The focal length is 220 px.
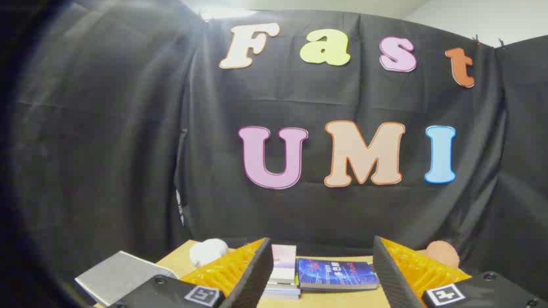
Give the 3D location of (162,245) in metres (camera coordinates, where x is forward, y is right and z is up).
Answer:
(0.876, -0.592, -0.496)

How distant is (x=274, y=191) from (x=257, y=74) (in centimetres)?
60.5

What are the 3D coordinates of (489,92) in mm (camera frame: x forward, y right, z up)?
(627, 1047, 387)

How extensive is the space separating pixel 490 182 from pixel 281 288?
1101 millimetres

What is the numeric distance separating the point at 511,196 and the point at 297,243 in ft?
3.556

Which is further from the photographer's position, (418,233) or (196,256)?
(418,233)

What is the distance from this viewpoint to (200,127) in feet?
3.255

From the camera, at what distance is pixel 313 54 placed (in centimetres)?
87.6

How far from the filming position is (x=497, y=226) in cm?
54.9

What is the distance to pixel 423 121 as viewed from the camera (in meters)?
0.764

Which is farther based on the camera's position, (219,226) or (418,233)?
(219,226)

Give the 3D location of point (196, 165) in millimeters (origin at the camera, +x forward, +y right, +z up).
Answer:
(998, -378, -58)

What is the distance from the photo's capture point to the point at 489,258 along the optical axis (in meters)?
0.518

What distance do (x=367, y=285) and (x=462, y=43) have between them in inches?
55.23

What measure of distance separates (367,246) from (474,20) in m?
1.755

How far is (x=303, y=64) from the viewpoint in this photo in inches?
34.89

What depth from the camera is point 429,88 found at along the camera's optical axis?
2.458 ft

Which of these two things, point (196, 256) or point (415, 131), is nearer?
point (196, 256)

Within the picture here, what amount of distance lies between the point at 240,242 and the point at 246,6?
4.823ft

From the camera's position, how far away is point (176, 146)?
3.303ft

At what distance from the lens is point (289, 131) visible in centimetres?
90.2
